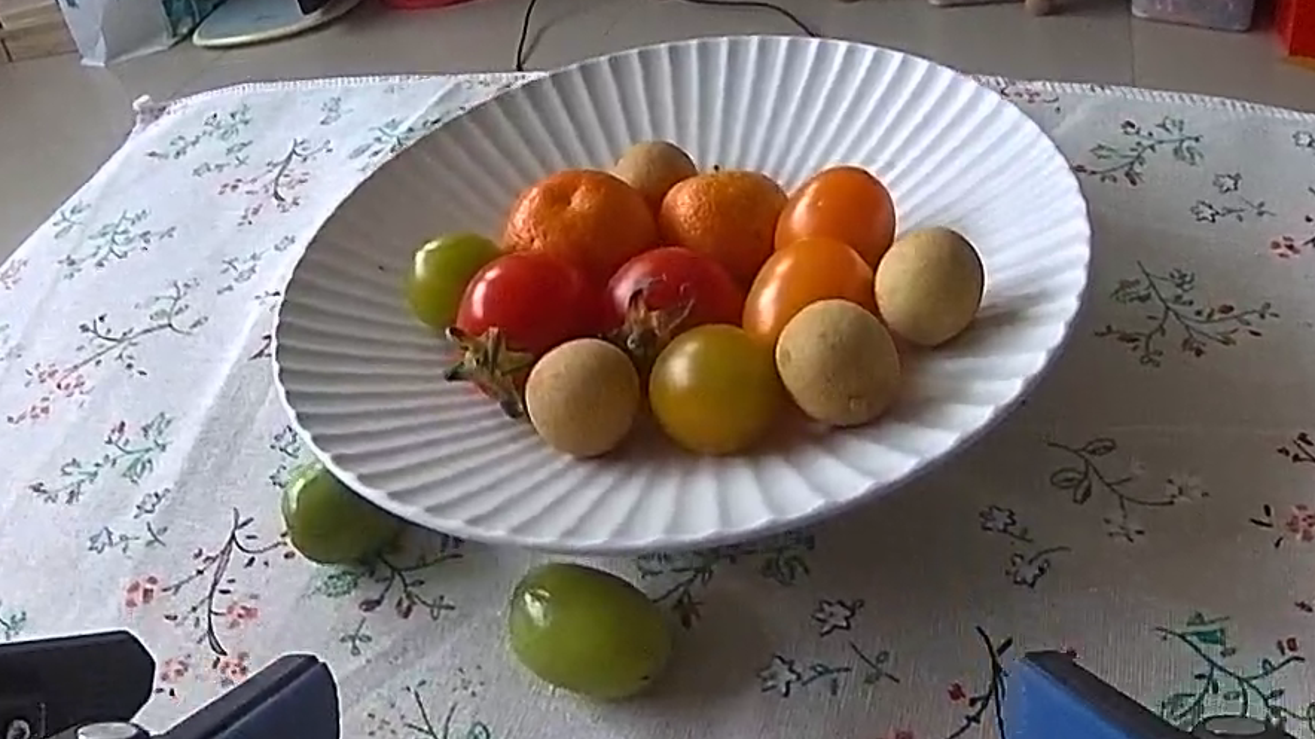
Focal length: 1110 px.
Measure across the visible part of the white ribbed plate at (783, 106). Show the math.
Physical size ~ 19.9 cm
Edge pixels: (278, 385), (1084, 208)
Size in the image = sqrt((1084 - 278)**2 + (385 - 208)**2) = 825 px
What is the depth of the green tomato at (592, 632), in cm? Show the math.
Physical size ~ 3.5 cm
Edge pixels: (509, 604), (668, 659)
Size in the image = sqrt((668 - 509)**2 + (659 - 604)**2) = 168 px
Distance from the camera = focal length * physical size / size in the image = 1110 * 3.5 / 168 = 23.1 cm
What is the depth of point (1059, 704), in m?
0.111
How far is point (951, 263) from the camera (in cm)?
23.4
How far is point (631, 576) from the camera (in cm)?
24.7
